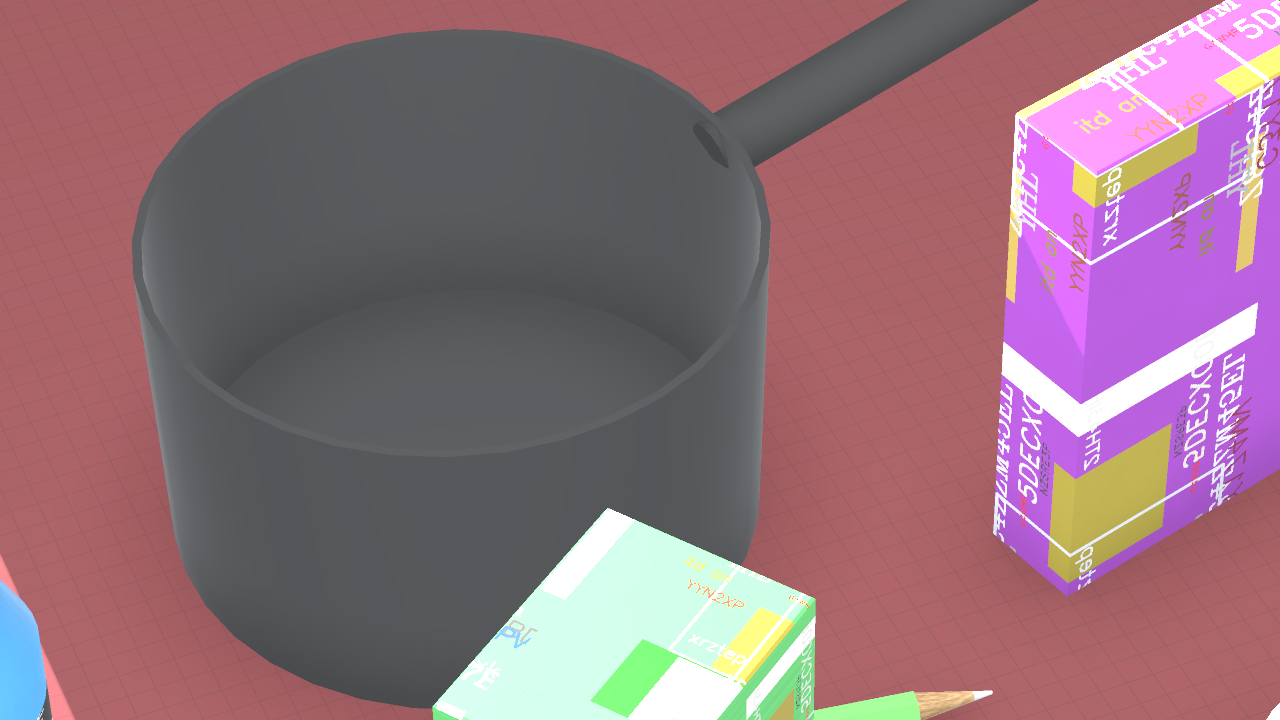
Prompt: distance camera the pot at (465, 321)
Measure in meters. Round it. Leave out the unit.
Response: 1.6

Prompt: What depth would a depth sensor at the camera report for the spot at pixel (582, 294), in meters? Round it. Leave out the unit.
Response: 1.6

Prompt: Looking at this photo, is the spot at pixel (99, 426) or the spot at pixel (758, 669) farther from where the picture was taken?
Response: spot at pixel (99, 426)

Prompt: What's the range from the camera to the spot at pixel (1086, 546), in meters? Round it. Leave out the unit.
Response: 1.5

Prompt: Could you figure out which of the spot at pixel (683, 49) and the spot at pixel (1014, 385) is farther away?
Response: spot at pixel (683, 49)

